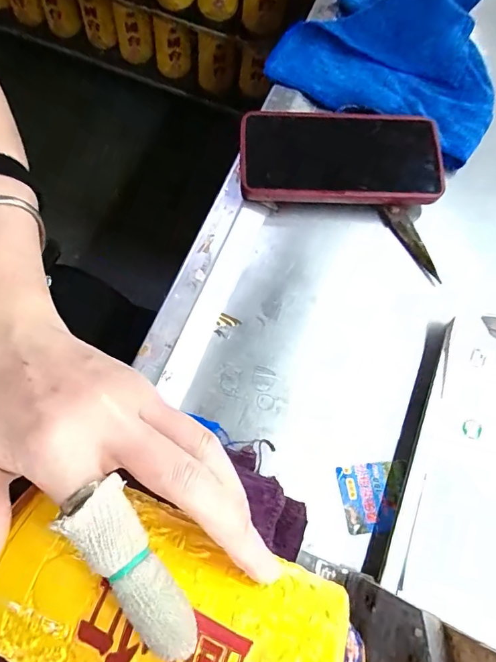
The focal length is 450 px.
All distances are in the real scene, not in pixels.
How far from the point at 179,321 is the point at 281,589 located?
202mm

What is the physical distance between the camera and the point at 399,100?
0.439 metres

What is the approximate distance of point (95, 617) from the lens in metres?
0.169

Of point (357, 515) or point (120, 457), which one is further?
point (357, 515)

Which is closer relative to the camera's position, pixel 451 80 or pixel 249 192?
pixel 249 192

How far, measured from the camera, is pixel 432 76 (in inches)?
17.66

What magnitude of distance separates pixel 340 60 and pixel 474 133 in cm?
14.3

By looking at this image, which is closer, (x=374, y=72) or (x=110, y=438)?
(x=110, y=438)

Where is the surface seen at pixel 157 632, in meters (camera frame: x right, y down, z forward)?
(-0.032, 0.106, 0.154)

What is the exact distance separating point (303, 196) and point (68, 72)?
3.753 ft

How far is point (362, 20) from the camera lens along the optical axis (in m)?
0.448

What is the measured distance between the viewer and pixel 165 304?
13.45 inches

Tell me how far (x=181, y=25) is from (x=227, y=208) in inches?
34.12

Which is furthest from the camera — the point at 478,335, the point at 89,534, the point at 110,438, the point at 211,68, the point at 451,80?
the point at 211,68

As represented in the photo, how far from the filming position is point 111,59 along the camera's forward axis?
3.866ft

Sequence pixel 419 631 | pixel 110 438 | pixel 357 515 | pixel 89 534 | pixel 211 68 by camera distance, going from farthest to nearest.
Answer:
pixel 211 68 > pixel 357 515 > pixel 419 631 > pixel 110 438 > pixel 89 534

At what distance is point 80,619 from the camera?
0.170 m

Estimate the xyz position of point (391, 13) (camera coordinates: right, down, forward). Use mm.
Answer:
(136, -305, 450)

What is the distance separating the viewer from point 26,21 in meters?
1.153

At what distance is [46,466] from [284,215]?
29.3 centimetres

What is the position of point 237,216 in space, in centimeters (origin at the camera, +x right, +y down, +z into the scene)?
(-1.0, -9.5, 37.9)

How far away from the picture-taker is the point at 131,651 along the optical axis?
165mm

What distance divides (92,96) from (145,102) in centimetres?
16.0
